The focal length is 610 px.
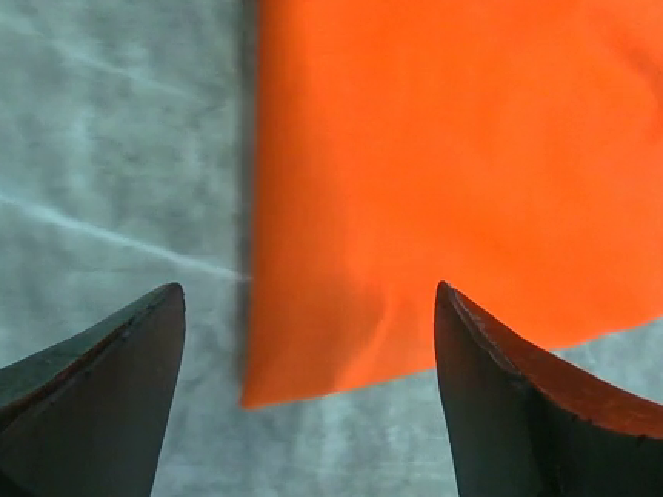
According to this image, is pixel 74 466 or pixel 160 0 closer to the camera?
pixel 74 466

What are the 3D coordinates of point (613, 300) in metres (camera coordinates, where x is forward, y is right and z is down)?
(0.247, 0.114, 0.021)

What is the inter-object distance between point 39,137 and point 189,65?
0.041m

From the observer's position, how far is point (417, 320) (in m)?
0.207

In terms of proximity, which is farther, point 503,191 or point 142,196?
point 503,191

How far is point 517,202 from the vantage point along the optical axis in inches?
8.02

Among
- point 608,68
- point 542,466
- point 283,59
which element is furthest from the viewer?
point 608,68

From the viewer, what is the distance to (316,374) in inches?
7.89

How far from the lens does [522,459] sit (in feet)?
0.268

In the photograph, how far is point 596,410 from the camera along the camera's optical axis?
0.075m

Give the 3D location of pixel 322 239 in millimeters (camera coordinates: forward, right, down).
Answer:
(181, -3, -3)

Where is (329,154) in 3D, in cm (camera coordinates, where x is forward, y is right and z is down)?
(17.1, 0.0, -2.7)

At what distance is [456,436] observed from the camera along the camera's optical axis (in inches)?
4.85

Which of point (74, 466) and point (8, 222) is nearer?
point (74, 466)

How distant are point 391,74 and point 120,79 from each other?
0.073 m

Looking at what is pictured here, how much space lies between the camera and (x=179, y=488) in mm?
200

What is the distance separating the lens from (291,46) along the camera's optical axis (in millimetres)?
157

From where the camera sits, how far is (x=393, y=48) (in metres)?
0.166

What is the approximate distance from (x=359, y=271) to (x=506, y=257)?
58 millimetres

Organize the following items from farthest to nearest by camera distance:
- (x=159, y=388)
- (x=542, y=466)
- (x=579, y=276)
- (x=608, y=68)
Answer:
(x=579, y=276) → (x=608, y=68) → (x=159, y=388) → (x=542, y=466)

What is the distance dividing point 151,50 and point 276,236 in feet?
0.203

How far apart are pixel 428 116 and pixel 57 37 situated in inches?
3.99

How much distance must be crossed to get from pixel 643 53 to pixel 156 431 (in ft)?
0.623
